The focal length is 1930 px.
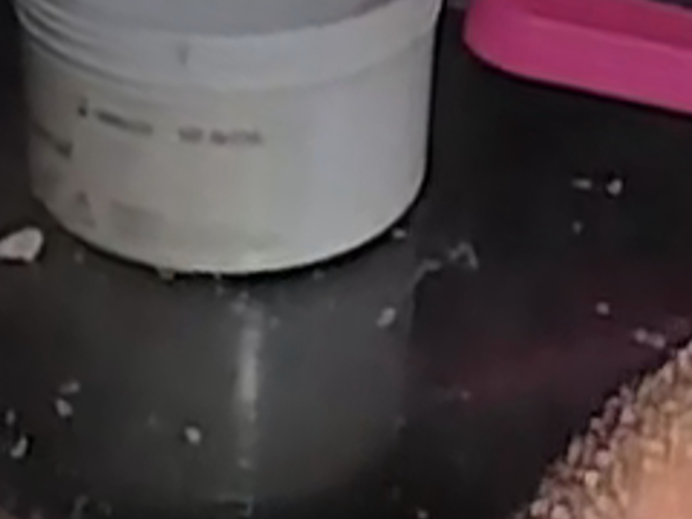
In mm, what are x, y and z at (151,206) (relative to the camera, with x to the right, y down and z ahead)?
(-41, -11, 410)

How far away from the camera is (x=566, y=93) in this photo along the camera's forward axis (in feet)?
1.408

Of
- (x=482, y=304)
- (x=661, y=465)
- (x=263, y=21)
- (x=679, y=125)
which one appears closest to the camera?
(x=661, y=465)

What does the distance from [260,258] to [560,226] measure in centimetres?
8.7

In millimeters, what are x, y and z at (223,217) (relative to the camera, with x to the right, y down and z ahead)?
(-26, -9, 410)

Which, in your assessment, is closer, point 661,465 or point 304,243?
point 661,465

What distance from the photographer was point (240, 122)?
0.395 m

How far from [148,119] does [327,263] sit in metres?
0.052

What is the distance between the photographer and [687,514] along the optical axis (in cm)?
14.0

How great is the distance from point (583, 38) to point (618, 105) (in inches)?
0.71

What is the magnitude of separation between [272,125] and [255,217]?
24 millimetres

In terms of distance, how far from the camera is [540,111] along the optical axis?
43.5 centimetres

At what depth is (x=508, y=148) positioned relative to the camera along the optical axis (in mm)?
450

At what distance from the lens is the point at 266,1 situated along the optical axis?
39.5 cm

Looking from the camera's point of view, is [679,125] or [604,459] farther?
[679,125]

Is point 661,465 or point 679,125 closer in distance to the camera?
point 661,465

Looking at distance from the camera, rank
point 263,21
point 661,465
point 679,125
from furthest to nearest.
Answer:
point 679,125 → point 263,21 → point 661,465

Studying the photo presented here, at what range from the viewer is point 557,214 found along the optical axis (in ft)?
1.521

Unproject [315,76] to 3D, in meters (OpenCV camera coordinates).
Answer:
(-0.006, -0.037, 0.388)

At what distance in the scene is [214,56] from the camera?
1.266ft

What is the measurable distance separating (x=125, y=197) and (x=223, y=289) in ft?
0.097

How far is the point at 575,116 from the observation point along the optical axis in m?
0.434

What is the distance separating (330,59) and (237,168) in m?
0.033
